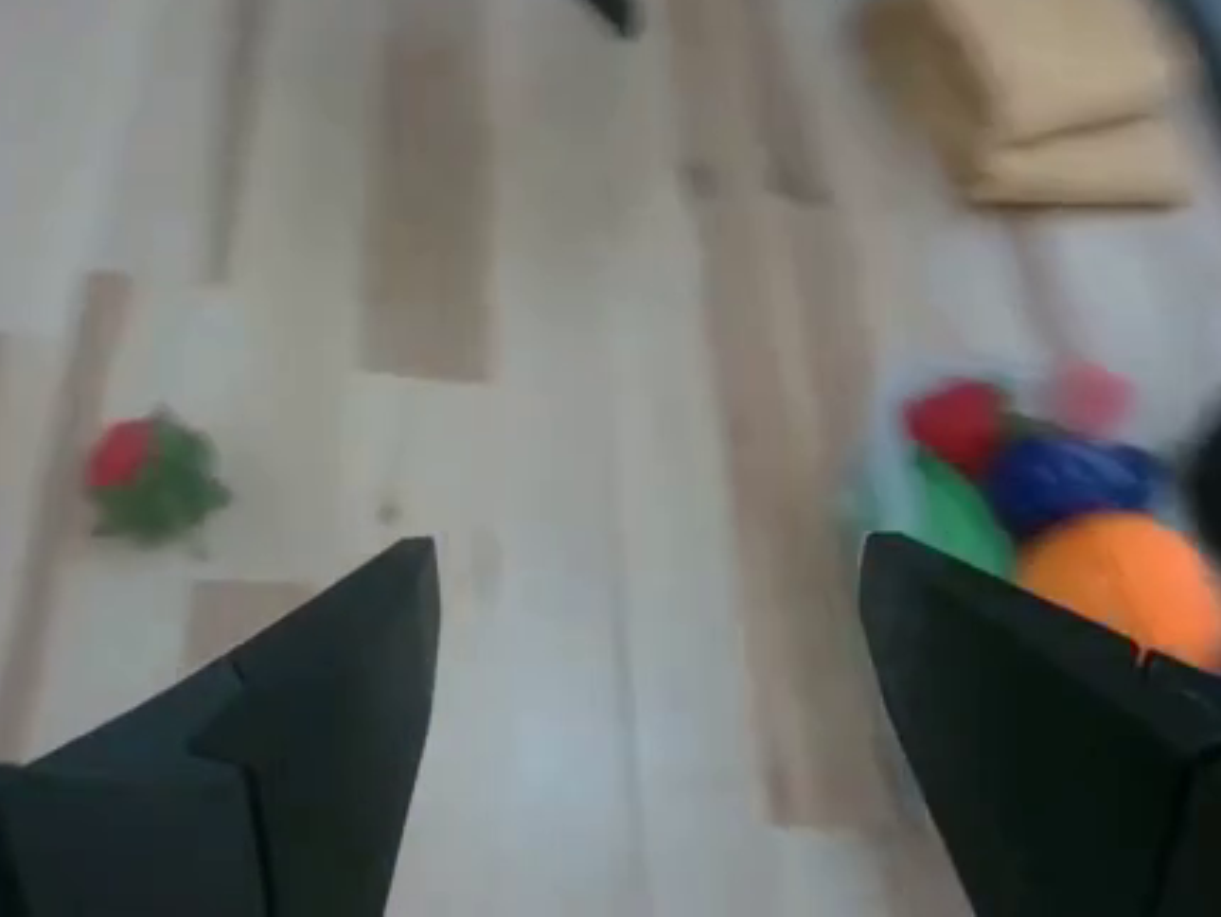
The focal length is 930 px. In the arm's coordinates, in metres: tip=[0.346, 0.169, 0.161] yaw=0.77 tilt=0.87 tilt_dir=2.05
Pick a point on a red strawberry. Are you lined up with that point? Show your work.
Red strawberry: at (949, 418)
Spot straight below the gripper: (400, 747)
Gap right in the image ≈ 0.173 m
Gap up in the image ≈ 0.109 m
Image right, in the arm's axes = (cos(yaw), sin(yaw)) = (cos(0.77), sin(0.77)) = (0.718, 0.696)
Image up, in the arm's axes = (-sin(yaw), cos(yaw)) = (-0.696, 0.718)
Move = gap right * image right + gap up * image up = 0.173 * (0.718, 0.696) + 0.109 * (-0.696, 0.718) = (0.048, 0.199) m
Target = tip + move = (0.346, 0.169) + (0.048, 0.199) = (0.394, 0.368) m
Length of the move = sqrt(0.048^2 + 0.199^2) = 0.205 m
Lined up (within 0.02 m)? 0.205 >= 0.02, so no
